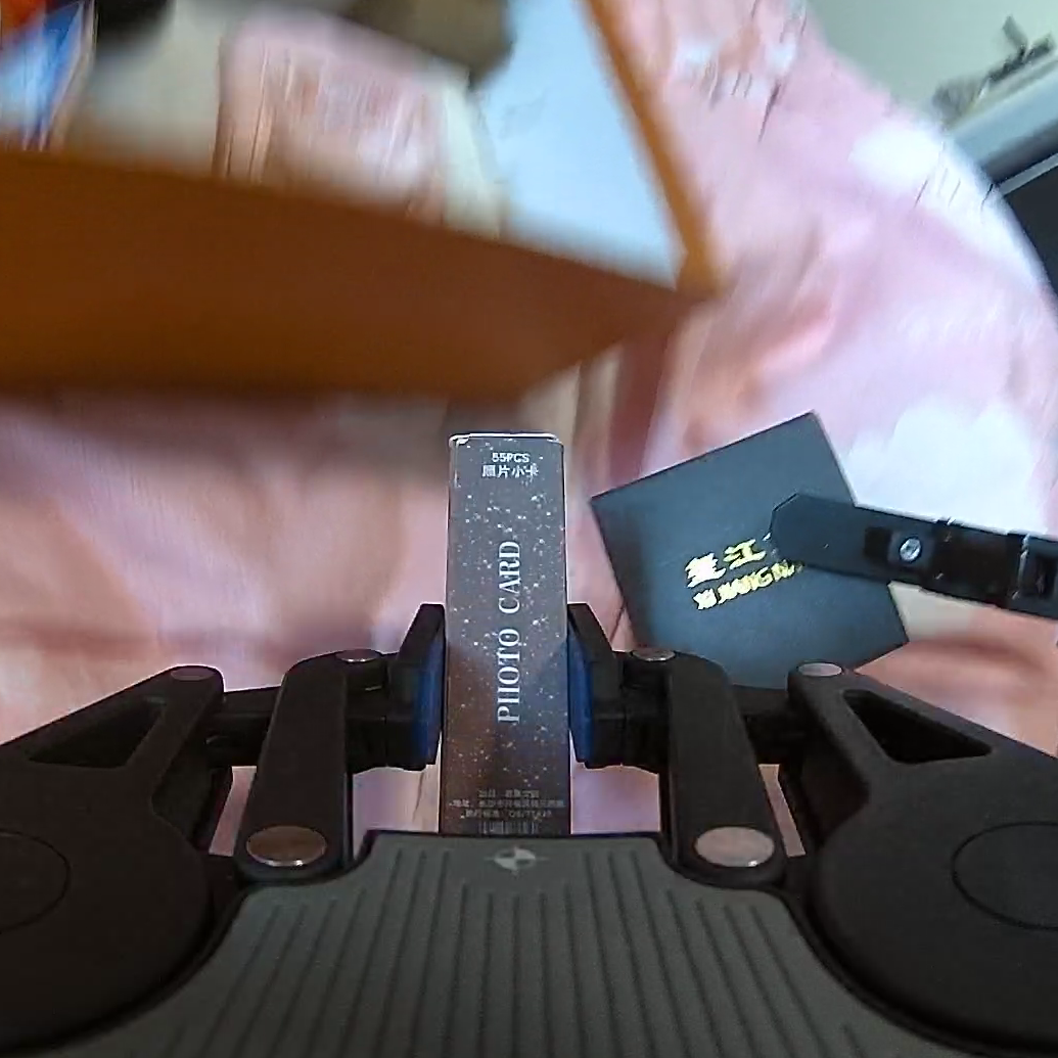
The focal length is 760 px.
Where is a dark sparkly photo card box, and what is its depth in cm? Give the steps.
Location: (508, 598)
Endpoints: (444, 634), (567, 636)
Size in pixels = √((567 - 444)² + (636 - 634)²) = 123 px
True size ≈ 2.2 cm
Depth = focal length · true size / size in pixels = 760 · 2.2 / 123 = 13.6 cm
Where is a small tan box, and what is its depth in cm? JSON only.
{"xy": [429, 5], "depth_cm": 29.8}
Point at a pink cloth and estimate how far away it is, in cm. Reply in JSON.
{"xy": [348, 107], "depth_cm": 24.0}
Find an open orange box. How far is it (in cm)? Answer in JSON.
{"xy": [184, 291], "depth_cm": 15.9}
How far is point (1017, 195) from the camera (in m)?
1.783
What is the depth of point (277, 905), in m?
0.051
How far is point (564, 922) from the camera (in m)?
0.051
